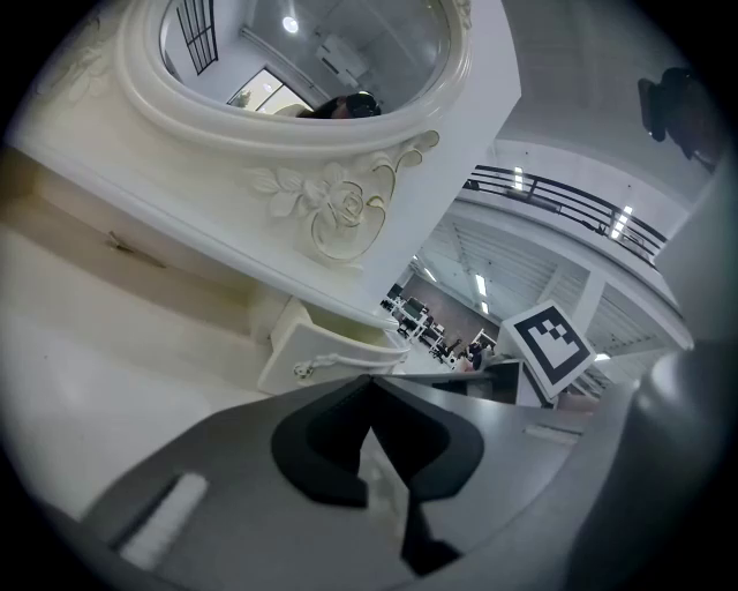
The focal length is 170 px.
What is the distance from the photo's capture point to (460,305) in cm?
487.8

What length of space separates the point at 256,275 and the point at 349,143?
0.691ft

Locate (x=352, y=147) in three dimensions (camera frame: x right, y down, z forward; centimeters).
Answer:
(-2.2, -20.0, 19.4)

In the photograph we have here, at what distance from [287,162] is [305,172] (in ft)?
0.088

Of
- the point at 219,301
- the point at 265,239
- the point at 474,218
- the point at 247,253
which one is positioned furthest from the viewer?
the point at 474,218

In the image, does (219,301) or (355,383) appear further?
(219,301)

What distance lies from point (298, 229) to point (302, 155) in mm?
97

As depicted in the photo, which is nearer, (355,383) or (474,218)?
(355,383)

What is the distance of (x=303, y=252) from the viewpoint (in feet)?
0.822

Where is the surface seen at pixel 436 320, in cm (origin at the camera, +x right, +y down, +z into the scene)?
(210.9, 79.5, 519.7)

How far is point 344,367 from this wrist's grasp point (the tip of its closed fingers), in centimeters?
5.1

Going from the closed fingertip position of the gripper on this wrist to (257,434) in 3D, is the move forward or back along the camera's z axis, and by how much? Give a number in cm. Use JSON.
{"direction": "back", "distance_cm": 6.5}

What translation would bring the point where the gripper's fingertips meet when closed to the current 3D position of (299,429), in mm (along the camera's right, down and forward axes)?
(-33, -5, -59)

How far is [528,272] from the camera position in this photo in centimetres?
264.0

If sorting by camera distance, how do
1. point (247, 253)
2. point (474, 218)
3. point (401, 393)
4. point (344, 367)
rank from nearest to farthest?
1. point (401, 393)
2. point (247, 253)
3. point (344, 367)
4. point (474, 218)

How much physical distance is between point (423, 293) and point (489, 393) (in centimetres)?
536.0

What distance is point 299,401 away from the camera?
70 mm

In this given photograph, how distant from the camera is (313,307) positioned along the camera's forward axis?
17.0cm

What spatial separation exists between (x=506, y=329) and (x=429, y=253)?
15.928ft

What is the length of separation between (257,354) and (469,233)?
3.699 meters

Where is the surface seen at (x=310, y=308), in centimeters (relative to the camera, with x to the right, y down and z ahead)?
(-5.9, 1.4, 17.1)

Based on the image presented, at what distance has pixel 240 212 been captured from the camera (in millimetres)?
174

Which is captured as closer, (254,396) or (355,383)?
(355,383)

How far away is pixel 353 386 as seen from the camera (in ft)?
0.293

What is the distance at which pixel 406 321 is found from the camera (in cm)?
557.1

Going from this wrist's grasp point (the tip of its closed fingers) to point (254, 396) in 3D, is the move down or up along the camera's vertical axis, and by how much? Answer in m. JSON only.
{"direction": "down", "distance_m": 0.031}

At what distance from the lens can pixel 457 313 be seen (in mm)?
4912
